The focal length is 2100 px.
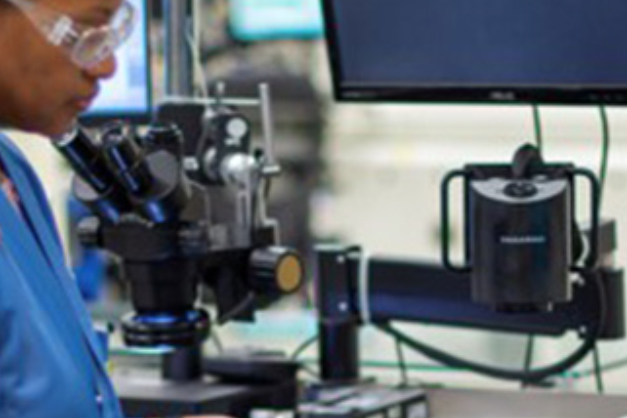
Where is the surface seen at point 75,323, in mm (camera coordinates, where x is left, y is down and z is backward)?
(201, 97, -1768)

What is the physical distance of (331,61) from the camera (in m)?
2.63

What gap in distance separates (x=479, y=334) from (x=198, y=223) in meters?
0.72

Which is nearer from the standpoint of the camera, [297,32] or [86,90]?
[86,90]

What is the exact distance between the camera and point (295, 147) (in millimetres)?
7740

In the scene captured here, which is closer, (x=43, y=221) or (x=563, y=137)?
(x=43, y=221)

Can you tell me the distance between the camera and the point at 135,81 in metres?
2.93

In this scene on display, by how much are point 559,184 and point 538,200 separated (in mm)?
35

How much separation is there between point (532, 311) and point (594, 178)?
17cm

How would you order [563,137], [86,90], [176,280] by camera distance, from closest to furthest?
[86,90], [176,280], [563,137]

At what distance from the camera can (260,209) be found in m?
2.63

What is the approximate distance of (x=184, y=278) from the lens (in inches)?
98.7

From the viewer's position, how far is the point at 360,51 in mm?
2619

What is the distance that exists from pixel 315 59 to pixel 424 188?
125cm

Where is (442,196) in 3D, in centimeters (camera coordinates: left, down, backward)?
(-15, -1, -250)

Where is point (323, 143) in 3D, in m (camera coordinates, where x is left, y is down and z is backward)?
(-0.04, -0.24, -7.82)

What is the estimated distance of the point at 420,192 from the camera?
25.6 ft

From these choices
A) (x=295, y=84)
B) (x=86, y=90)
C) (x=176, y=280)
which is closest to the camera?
(x=86, y=90)

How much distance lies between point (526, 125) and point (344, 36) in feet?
15.9

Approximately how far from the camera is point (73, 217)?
3.31m

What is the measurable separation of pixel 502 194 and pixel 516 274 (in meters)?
0.09

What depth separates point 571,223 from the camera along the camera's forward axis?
2.39 metres
